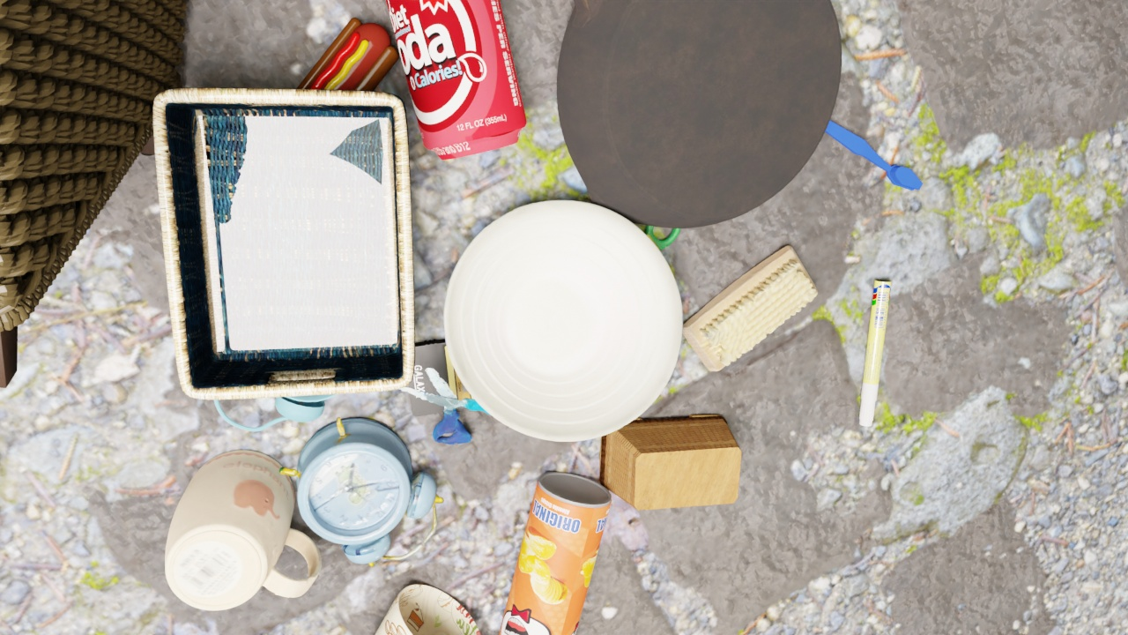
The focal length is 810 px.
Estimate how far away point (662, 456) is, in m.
0.641
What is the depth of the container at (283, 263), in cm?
52.1
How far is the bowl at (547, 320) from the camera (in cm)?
61.0
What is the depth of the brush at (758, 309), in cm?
66.8
